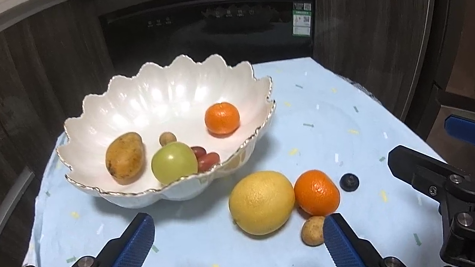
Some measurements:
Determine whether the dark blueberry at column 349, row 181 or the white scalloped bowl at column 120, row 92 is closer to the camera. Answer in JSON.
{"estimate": "dark blueberry"}

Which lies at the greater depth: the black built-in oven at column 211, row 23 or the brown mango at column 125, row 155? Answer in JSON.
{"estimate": "black built-in oven"}

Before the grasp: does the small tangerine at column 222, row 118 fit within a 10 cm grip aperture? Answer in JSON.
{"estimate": true}

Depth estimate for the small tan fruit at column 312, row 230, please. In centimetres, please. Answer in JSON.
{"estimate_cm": 18.2}

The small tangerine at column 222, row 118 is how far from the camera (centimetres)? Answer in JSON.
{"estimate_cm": 28.2}

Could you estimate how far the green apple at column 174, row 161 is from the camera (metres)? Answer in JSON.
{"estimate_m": 0.217}

